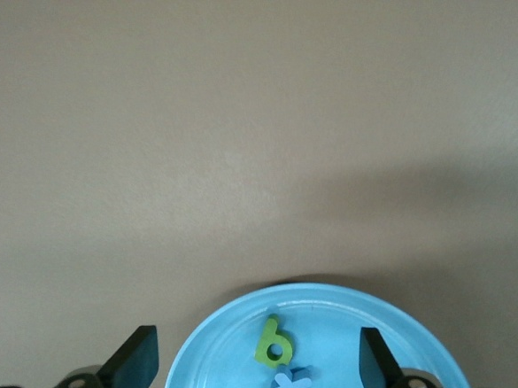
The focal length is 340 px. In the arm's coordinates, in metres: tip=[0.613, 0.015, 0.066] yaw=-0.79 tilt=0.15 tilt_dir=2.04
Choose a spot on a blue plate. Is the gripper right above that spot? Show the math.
Blue plate: pixel (206, 380)
Spot straight below the gripper: (278, 306)
Gap right in the picture ≈ -0.052 m
Gap up in the picture ≈ -0.054 m
Picture right, in the arm's axes = (cos(yaw), sin(yaw)) = (cos(-0.79), sin(-0.79)) = (0.704, -0.710)
Picture up, in the arm's axes = (-sin(yaw), cos(yaw)) = (0.710, 0.704)
Move = gap right × picture right + gap up × picture up = -0.052 × (0.704, -0.710) + (-0.054) × (0.710, 0.704) = (-0.075, -0.001) m
New position = tip + move = (0.613, 0.015) + (-0.075, -0.001) = (0.538, 0.014) m
Distance to move = √((-0.075)² + (-0.001)²) = 0.075 m
Lined up (within 0.02 m)? 0.075 ≥ 0.02, so no
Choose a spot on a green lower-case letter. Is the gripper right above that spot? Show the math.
Green lower-case letter: pixel (274, 341)
Spot straight below the gripper: (278, 306)
Gap right in the picture ≈ -0.003 m
Gap up in the picture ≈ -0.023 m
Picture right, in the arm's axes = (cos(yaw), sin(yaw)) = (cos(-0.79), sin(-0.79)) = (0.704, -0.710)
Picture up, in the arm's axes = (-sin(yaw), cos(yaw)) = (0.710, 0.704)
Move = gap right × picture right + gap up × picture up = -0.003 × (0.704, -0.710) + (-0.023) × (0.710, 0.704) = (-0.018, -0.014) m
New position = tip + move = (0.613, 0.015) + (-0.018, -0.014) = (0.595, 0.001) m
Distance to move = √((-0.018)² + (-0.014)²) = 0.023 m
Lined up (within 0.02 m)? 0.023 ≥ 0.02, so no
